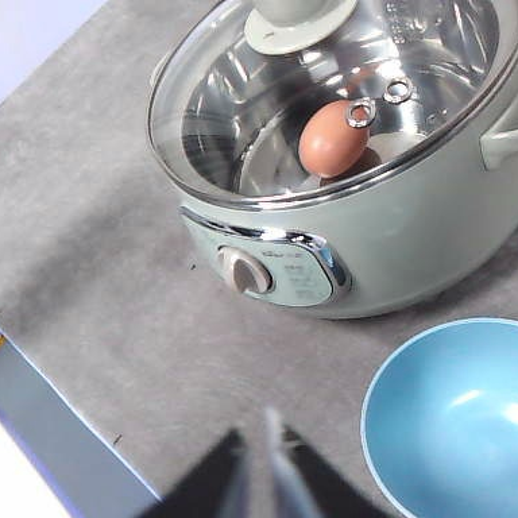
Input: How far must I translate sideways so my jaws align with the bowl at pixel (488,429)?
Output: 0.128 m right
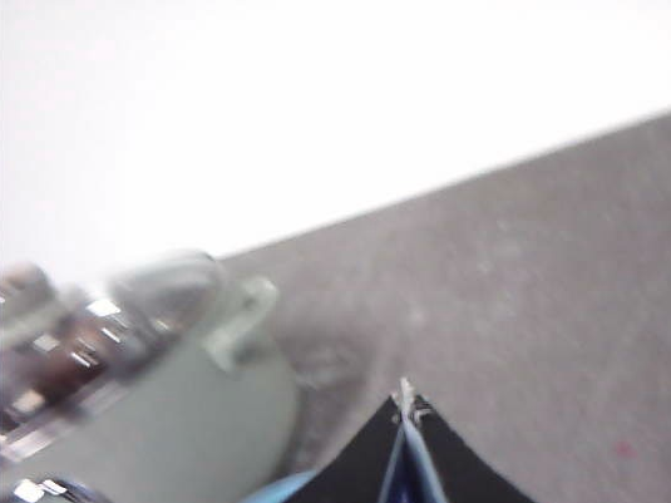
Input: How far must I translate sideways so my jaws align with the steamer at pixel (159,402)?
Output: 0.137 m left
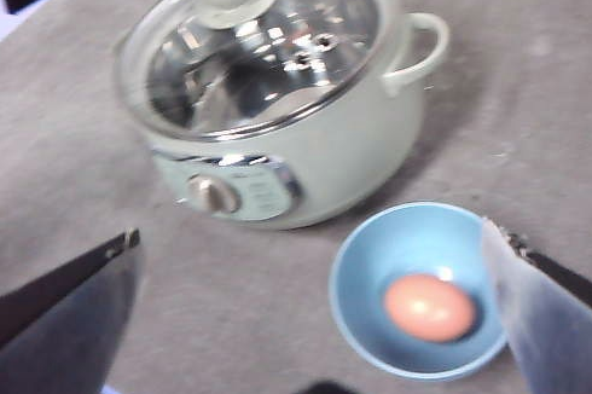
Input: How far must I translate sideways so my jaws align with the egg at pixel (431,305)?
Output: 0.074 m right
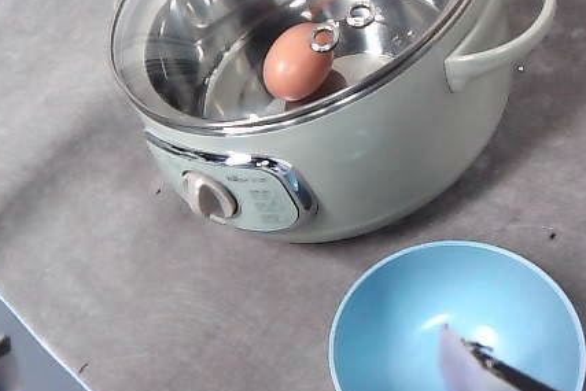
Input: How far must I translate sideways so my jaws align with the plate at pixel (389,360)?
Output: 0.088 m right
